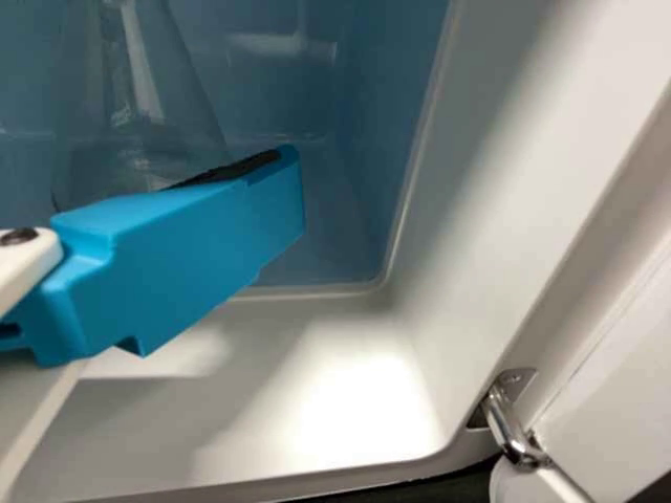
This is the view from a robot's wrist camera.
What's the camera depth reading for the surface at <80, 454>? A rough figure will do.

Around 159 mm.

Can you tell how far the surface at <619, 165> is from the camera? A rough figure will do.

Around 91 mm.

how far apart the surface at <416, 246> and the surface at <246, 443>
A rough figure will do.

Around 99 mm.

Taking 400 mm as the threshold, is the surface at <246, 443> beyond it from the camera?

No.

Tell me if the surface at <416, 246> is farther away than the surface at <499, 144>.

Yes.

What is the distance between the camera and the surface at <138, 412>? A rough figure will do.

Around 173 mm.

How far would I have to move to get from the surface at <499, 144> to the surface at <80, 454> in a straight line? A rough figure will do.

Around 170 mm.

